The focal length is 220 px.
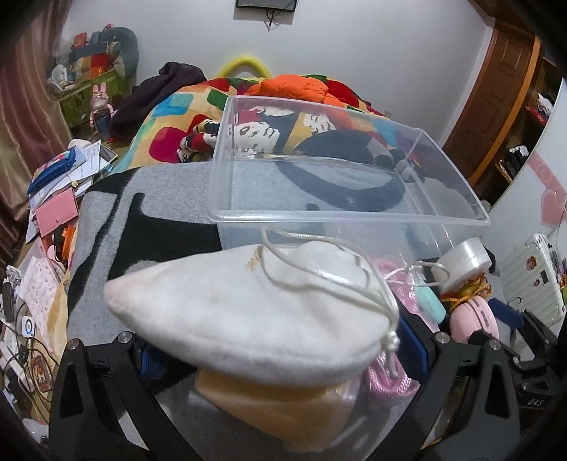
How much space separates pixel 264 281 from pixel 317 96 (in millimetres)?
416

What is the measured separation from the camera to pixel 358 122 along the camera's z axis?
22.1cm

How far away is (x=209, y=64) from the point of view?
3.927 feet

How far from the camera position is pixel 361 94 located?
153.1cm

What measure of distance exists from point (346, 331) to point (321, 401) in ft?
0.111

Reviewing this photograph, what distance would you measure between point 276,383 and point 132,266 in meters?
0.144

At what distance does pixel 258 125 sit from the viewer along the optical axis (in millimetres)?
211

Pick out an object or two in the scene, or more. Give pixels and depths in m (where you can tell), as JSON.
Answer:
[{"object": "beige tape roll", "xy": [276, 411], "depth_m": 0.064}, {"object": "white suitcase", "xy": [539, 277]}, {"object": "colourful quilt", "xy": [177, 106], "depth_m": 0.562}, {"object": "white drawstring pouch", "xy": [245, 311], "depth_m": 0.065}, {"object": "clear plastic bin", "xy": [340, 212]}]

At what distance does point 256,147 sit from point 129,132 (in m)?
0.726

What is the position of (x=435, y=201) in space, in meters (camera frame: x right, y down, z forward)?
(0.192, -0.034, 0.226)

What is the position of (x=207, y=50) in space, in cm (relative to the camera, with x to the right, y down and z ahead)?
(-55.3, -128.7, 109.8)

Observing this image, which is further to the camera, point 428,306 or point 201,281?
point 428,306

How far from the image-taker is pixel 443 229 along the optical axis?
5.44 inches

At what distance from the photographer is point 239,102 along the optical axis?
0.189 m

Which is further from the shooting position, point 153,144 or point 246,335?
point 153,144

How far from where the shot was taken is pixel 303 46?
1.176 meters

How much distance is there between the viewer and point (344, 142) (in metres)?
0.243

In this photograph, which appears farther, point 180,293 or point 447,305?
point 447,305
